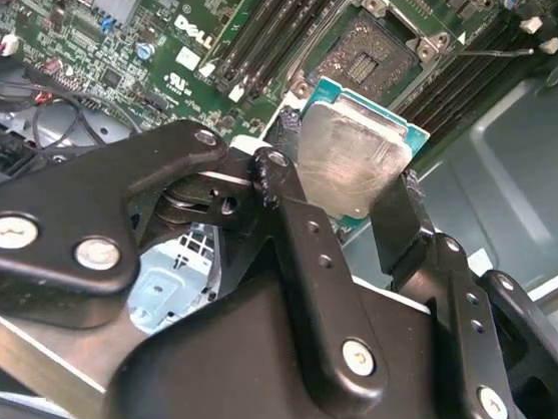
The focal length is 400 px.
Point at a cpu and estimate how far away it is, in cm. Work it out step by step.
Pixel: (351, 159)
Edge pixels: (299, 130), (390, 182)
Span in the image = sqrt((390 - 299)**2 + (182 - 130)**2) = 105 px
Real span ~ 3.9 cm
Distance from the camera = focal length * real span / span in the image = 400 * 3.9 / 105 = 14.9 cm
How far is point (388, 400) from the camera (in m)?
0.065
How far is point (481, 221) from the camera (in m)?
0.236
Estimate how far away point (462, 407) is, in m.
0.064
